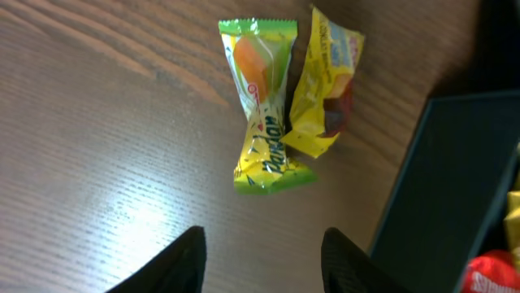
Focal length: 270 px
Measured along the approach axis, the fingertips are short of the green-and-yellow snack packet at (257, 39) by 5.1 in.
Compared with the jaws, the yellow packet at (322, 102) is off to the right.
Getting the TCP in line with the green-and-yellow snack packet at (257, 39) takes 0.1 in to the left and 2.3 in up.
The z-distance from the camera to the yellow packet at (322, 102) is 7.2 in.
